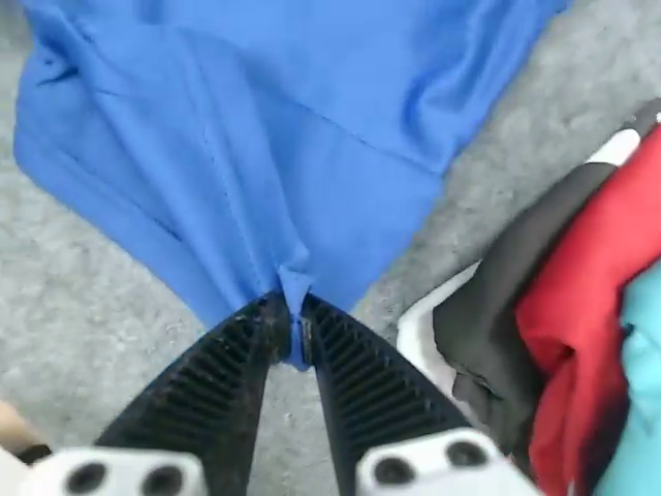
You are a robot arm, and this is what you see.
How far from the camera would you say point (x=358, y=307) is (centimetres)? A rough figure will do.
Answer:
21 centimetres
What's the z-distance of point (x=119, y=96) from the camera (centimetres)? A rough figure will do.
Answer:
15 centimetres
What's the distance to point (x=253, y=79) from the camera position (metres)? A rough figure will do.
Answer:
0.17 metres
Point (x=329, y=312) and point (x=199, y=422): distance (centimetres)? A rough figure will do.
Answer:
5 centimetres
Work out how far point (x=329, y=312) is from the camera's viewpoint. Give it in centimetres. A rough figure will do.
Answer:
12 centimetres
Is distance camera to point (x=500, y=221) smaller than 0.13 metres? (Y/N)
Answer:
N
